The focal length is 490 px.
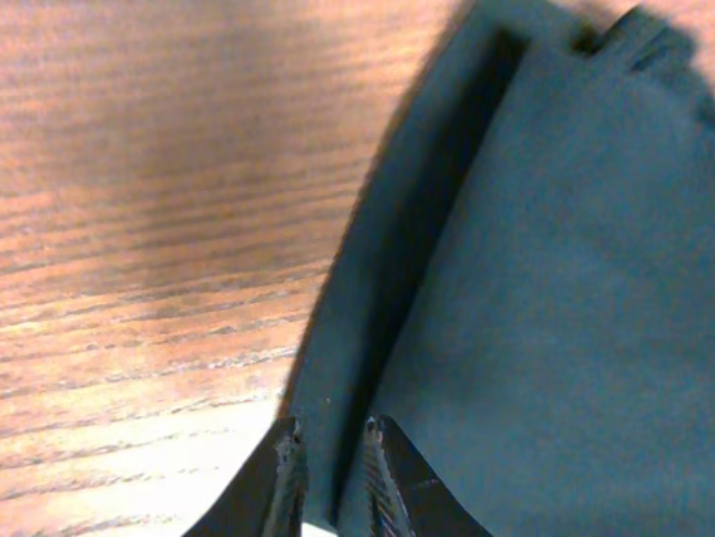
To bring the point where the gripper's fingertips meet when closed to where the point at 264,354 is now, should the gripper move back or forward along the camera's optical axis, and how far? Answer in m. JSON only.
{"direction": "forward", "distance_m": 0.073}

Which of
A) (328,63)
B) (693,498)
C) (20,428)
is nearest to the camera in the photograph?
(20,428)

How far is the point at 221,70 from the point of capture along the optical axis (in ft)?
0.555

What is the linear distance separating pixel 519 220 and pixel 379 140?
2.43 inches

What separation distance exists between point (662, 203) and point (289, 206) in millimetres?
154

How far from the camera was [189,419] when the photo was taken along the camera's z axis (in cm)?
16.1

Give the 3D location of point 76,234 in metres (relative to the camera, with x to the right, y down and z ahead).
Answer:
(-0.094, -0.011, 0.157)

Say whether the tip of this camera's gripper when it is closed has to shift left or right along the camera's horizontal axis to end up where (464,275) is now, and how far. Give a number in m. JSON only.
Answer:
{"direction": "right", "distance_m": 0.045}

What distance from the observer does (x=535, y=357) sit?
18.8cm

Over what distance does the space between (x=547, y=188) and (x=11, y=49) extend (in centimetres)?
19.7

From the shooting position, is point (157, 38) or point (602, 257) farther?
point (602, 257)

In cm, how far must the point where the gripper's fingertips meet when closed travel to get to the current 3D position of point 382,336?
8.2

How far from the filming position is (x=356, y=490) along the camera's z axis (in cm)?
6.3

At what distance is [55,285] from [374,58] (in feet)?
0.452

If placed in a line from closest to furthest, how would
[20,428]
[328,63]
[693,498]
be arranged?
1. [20,428]
2. [328,63]
3. [693,498]

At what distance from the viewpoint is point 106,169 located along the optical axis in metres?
0.160

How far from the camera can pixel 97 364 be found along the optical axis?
0.512ft

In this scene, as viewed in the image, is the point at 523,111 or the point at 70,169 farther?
the point at 523,111

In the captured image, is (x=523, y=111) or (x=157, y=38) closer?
(x=157, y=38)

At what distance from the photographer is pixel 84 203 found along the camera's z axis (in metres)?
0.158

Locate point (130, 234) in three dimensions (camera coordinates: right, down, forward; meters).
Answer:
(-0.077, -0.011, 0.160)

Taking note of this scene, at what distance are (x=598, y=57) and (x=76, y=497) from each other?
25.0 cm

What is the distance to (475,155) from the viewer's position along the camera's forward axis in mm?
187

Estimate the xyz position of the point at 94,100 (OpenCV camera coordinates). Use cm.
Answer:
(-9.0, -5.7, 16.0)

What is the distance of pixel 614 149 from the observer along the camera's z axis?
19.8cm

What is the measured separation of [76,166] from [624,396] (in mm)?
222

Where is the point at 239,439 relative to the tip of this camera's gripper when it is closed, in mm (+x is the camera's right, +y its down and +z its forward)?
(-36, 25, 69)
